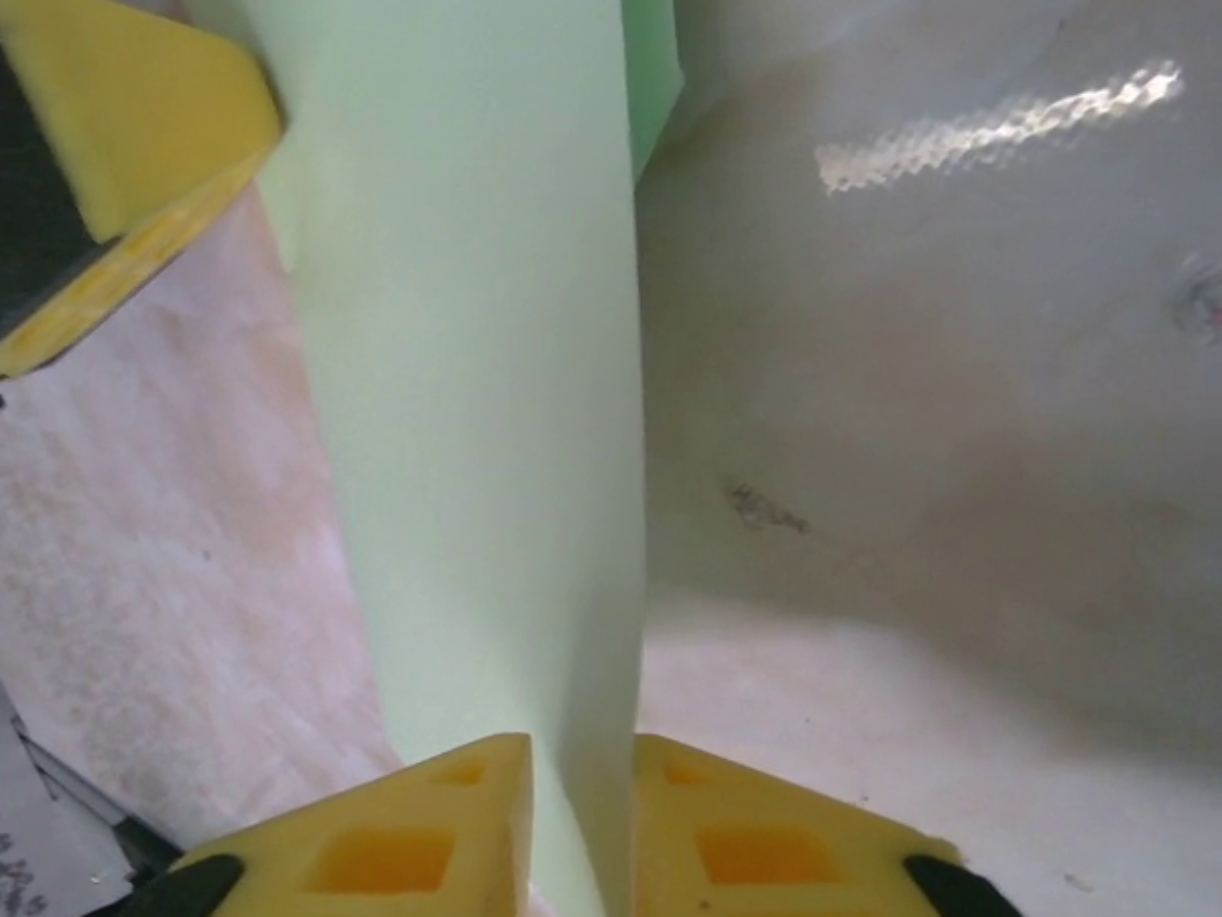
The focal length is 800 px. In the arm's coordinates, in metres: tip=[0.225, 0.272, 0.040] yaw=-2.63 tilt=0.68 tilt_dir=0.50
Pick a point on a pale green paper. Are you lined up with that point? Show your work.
Pale green paper: at (446, 179)
Spot straight below the gripper: (713, 638)
Gap right in the picture ≈ -0.045 m
Gap up in the picture ≈ 0.060 m
Picture right, in the arm's axes = (cos(yaw), sin(yaw)) = (cos(-2.63), sin(-2.63)) = (-0.872, -0.490)
Picture up, in the arm's axes = (-sin(yaw), cos(yaw)) = (0.490, -0.872)
Move = gap right * picture right + gap up * picture up = -0.045 * (-0.872, -0.490) + 0.060 * (0.490, -0.872) = (0.069, -0.030) m
Target = tip + move = (0.225, 0.272) + (0.069, -0.030) = (0.294, 0.242) m
Distance to move = sqrt(0.069^2 + (-0.030)^2) = 0.075 m
Lined up (within 0.02 m)? 0.075 >= 0.02, so no
